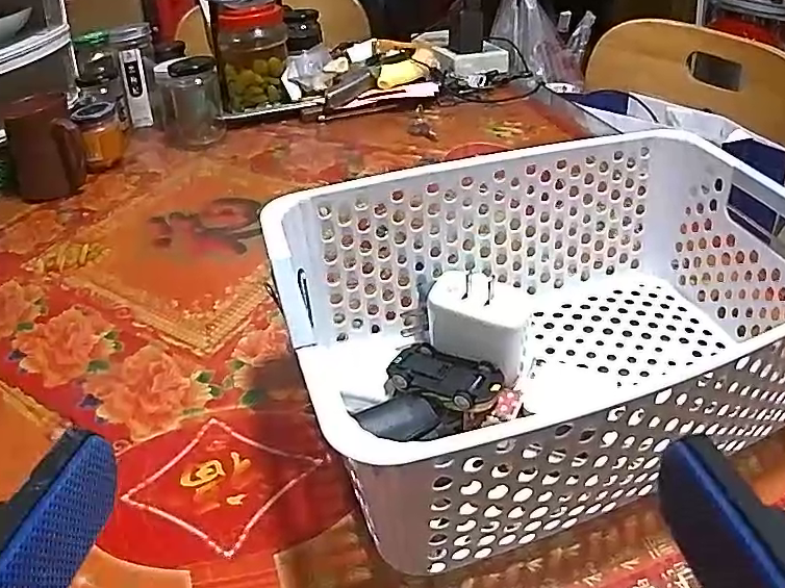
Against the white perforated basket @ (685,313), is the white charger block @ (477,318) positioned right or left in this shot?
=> left
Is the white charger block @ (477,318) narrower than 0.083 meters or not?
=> Yes.
